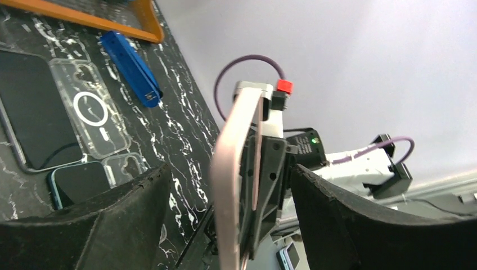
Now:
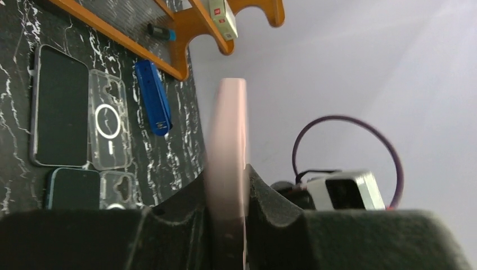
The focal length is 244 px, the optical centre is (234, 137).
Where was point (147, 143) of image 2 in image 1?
[142, 118]
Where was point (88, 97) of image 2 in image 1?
[59, 90]
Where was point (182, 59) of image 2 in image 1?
[152, 19]
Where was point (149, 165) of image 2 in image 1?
[152, 139]
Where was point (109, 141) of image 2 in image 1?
[101, 128]
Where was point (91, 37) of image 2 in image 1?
[38, 23]
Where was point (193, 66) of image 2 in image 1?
[168, 22]
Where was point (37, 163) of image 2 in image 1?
[31, 171]
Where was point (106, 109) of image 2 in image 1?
[85, 97]
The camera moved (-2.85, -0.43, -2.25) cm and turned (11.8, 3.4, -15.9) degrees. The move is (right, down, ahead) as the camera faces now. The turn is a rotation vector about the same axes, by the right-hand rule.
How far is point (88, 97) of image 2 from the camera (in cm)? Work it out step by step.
Same point in image 1: (59, 90)
Lens distortion: small
Corrected for the turn = (59, 90) rotated by (-11.8, -3.4, 15.9) degrees = (57, 91)
Disparity in x = 57 − 88 = -31 px
Pixels from centre = 57 − 234 = -177 px
Depth = (focal length × move right − pixels from centre × move ahead) ÷ disparity = (244 × (-2.85) − (-177) × (-2.25)) ÷ (-31) = (-695.4 − 398.25) ÷ (-31) = -1093.65 ÷ (-31) = 35.3 cm
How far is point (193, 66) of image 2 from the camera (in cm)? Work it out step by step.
Same point in image 1: (168, 22)
Lens distortion: small
Corrected for the turn = (168, 22) rotated by (-11.8, -3.4, 15.9) degrees = (184, 63)
Disparity in x = 184 − 193 = -9 px, too small to triangulate
Depth ≈ 84.2 cm
